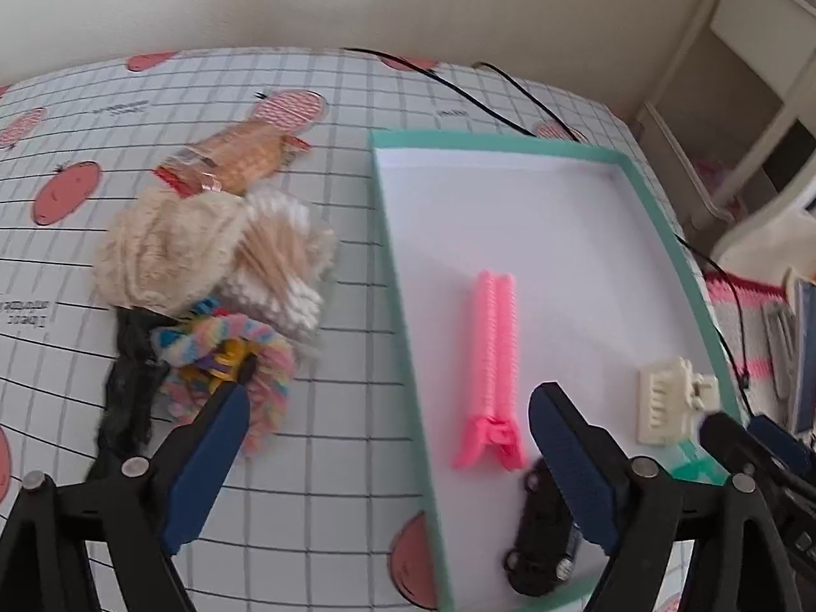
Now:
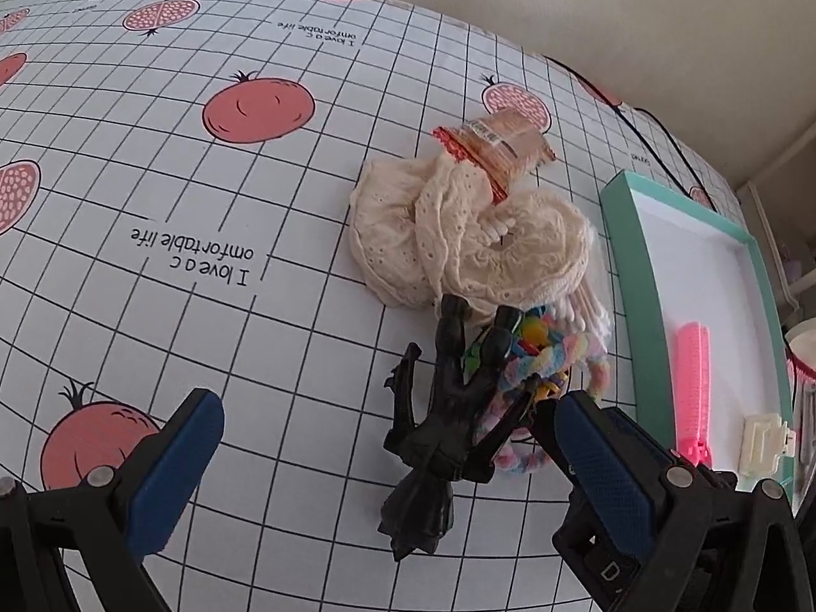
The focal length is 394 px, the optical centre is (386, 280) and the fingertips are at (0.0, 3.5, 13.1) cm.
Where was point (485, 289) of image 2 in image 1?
[159, 296]
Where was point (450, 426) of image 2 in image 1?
[116, 412]
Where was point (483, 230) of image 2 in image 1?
[161, 246]
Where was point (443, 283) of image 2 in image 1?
[127, 299]
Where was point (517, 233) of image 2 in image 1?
[169, 243]
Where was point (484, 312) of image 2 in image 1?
[170, 316]
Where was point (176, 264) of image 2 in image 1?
[11, 320]
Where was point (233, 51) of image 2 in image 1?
[58, 148]
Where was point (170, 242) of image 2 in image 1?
[8, 306]
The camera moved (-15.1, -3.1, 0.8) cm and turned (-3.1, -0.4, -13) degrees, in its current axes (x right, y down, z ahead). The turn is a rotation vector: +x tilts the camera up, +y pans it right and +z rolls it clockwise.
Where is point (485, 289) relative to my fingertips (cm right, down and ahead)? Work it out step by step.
Match in image 1: (159, 296)
Lens distortion: too large to triangulate
Depth ≈ 15.9 cm
Right of the camera = (x - centre x) × depth / focal length = (485 - 386) × 15.9 / 394 = 4.0 cm
Down from the camera = (y - centre y) × depth / focal length = (289 - 280) × 15.9 / 394 = 0.4 cm
Offset = (right, down, depth) - fingertips = (4.0, 0.4, 15.9) - (0.0, 3.5, 13.1) = (4.0, -3.1, 2.8) cm
Between the fingers? no
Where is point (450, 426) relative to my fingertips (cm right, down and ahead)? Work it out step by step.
Match in image 1: (116, 412)
Lens distortion: too large to triangulate
Depth ≈ 13.3 cm
Right of the camera ≈ 2.3 cm
Down from the camera ≈ 5.2 cm
Offset = (right, down, depth) - fingertips = (2.3, 5.2, 13.3) - (0.0, 3.5, 13.1) = (2.3, 1.7, 0.2) cm
Between the fingers? maybe
